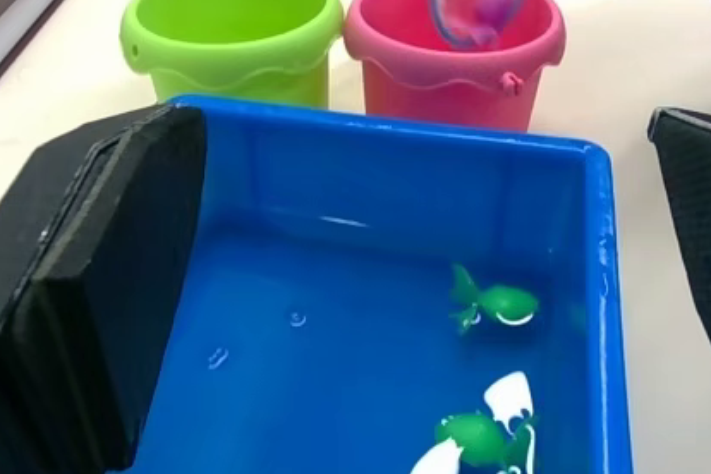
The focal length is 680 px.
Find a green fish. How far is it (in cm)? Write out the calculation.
Pixel: (505, 303)
Endpoints: (455, 298), (536, 298)
Span in the image = 536 - 455 = 81 px
Real span ≈ 3.6 cm
Distance from the camera = focal length × real span / span in the image = 680 × 3.6 / 81 = 30.2 cm
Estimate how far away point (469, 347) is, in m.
0.29
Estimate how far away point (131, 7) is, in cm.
36.6
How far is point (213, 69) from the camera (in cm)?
33.6
